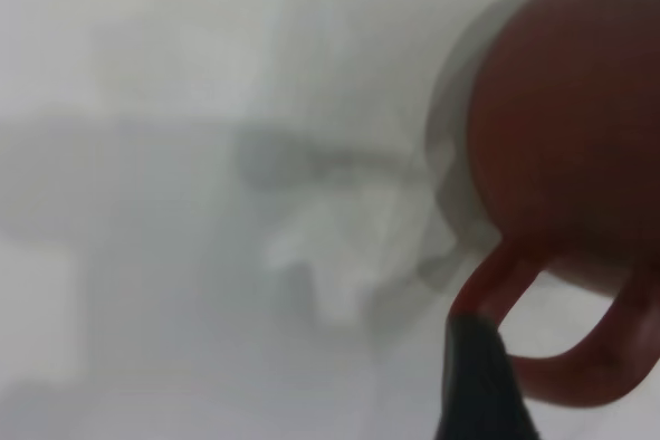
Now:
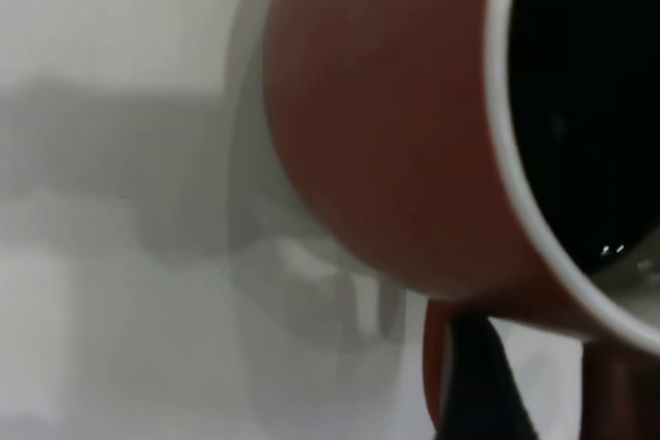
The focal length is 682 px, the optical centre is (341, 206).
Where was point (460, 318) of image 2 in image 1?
on the gripper
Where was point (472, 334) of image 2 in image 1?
on the gripper
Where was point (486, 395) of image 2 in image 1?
on the gripper
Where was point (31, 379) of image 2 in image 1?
out of view
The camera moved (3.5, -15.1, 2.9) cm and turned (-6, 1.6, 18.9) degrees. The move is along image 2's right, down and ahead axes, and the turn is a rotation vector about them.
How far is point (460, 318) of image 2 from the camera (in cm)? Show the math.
Match in image 1: it moves with the camera, so can't triangulate
Depth ≈ 12.0 cm
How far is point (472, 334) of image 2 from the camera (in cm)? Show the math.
Match in image 1: it moves with the camera, so can't triangulate
Depth ≈ 11.3 cm
